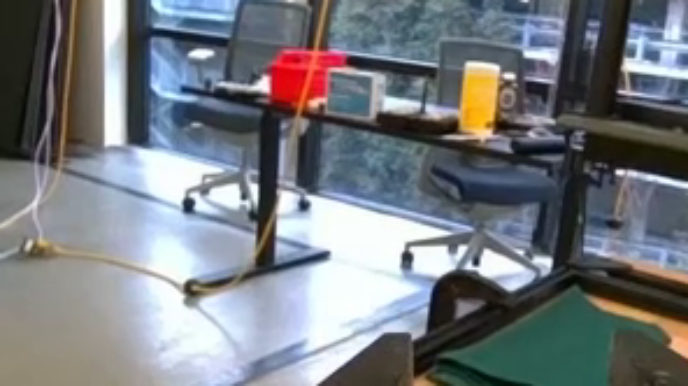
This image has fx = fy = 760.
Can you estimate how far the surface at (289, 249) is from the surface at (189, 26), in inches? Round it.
66 in
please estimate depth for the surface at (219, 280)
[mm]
2702 mm
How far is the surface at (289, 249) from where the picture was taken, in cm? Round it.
304 cm
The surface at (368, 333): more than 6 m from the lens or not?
no
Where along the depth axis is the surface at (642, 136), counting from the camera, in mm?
1097 mm
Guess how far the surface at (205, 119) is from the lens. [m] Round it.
3.94 m
